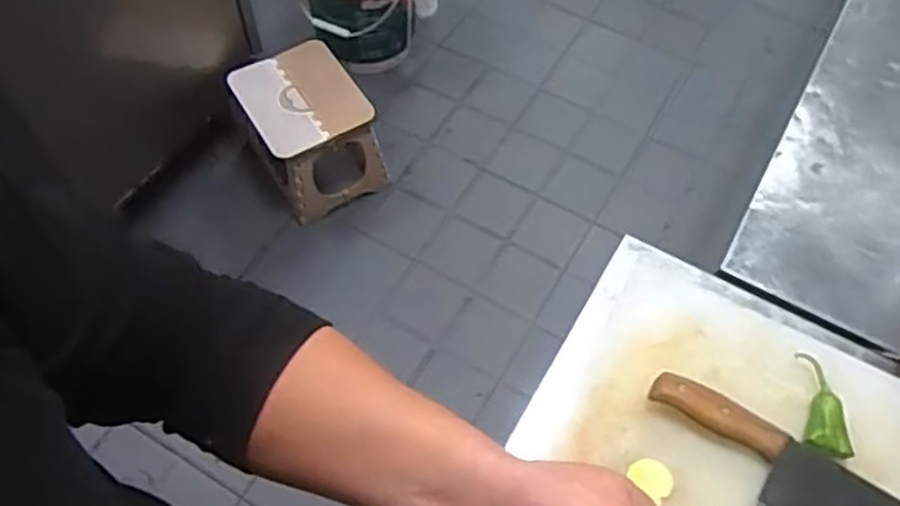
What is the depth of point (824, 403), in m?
0.656
